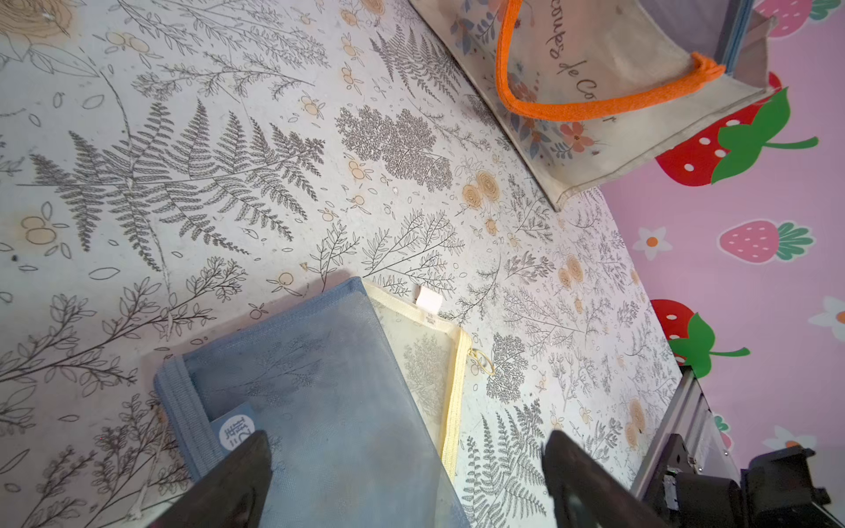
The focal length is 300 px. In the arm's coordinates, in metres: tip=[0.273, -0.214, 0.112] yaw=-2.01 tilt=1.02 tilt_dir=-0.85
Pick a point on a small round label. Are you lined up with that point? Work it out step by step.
Small round label: at (236, 430)
Going straight down, the gripper lands at: (318, 432)
Offset right in the picture ≈ -0.044 m
Offset up in the picture ≈ 0.002 m
Picture right, in the arm's axes = (cos(yaw), sin(yaw)) = (cos(-2.01), sin(-2.01)) = (-0.425, -0.905)
Picture up, in the arm's axes = (-sin(yaw), cos(yaw)) = (0.905, -0.425)
Move = offset right × picture right + offset up × picture up = -0.044 × (-0.425, -0.905) + 0.002 × (0.905, -0.425) = (0.021, 0.039) m
Target = tip + move = (0.273, -0.214) + (0.021, 0.039) = (0.294, -0.175) m
Distance to move = √(0.021² + 0.039²) = 0.044 m
Lined up (within 0.02 m)? 0.044 ≥ 0.02, so no
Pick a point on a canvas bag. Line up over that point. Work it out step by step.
Canvas bag: at (591, 52)
Going straight down, the gripper lands at: (318, 432)
Offset right in the picture ≈ 0.168 m
Offset up in the picture ≈ 0.290 m
Picture right, in the arm's axes = (cos(yaw), sin(yaw)) = (cos(-2.01), sin(-2.01)) = (-0.425, -0.905)
Picture up, in the arm's axes = (-sin(yaw), cos(yaw)) = (0.905, -0.425)
Move = offset right × picture right + offset up × picture up = 0.168 × (-0.425, -0.905) + 0.290 × (0.905, -0.425) = (0.191, -0.275) m
Target = tip + move = (0.273, -0.214) + (0.191, -0.275) = (0.464, -0.489) m
Distance to move = √(0.191² + (-0.275)²) = 0.335 m
Already lined up (within 0.02 m)? 0.335 ≥ 0.02, so no
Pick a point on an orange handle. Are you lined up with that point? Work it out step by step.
Orange handle: at (570, 112)
Going straight down, the gripper lands at: (318, 432)
Offset right in the picture ≈ 0.191 m
Offset up in the picture ≈ 0.272 m
Picture right, in the arm's axes = (cos(yaw), sin(yaw)) = (cos(-2.01), sin(-2.01)) = (-0.425, -0.905)
Picture up, in the arm's axes = (-sin(yaw), cos(yaw)) = (0.905, -0.425)
Move = offset right × picture right + offset up × picture up = 0.191 × (-0.425, -0.905) + 0.272 × (0.905, -0.425) = (0.165, -0.288) m
Target = tip + move = (0.273, -0.214) + (0.165, -0.288) = (0.438, -0.502) m
Distance to move = √(0.165² + (-0.288)²) = 0.332 m
Lined up (within 0.02 m)? 0.332 ≥ 0.02, so no
